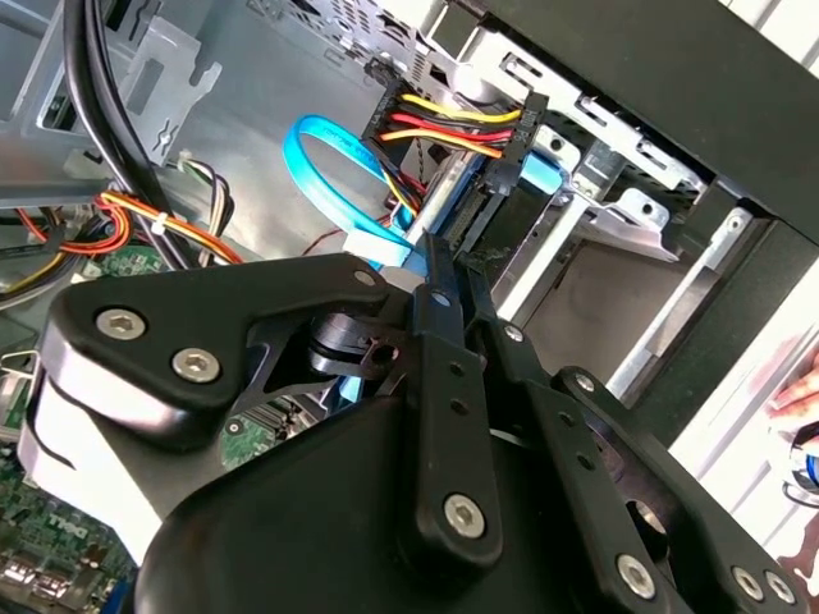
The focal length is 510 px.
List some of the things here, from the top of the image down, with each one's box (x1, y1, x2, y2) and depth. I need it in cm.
thick black cable: [84, 0, 195, 269], 20.5 cm
thick black cable: [64, 0, 182, 269], 17.6 cm
orange wire bundle: [100, 191, 242, 264], 21.0 cm
orange wire bundle: [15, 207, 132, 256], 26.5 cm
green motherboard: [0, 247, 283, 614], 33.7 cm

